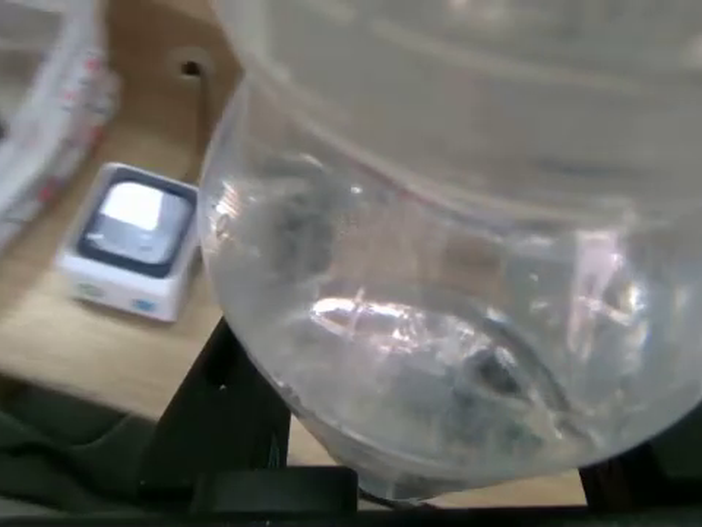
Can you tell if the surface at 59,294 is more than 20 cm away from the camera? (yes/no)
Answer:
Yes
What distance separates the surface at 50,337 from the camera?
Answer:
43.6 cm
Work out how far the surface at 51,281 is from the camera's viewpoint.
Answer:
45.8 cm
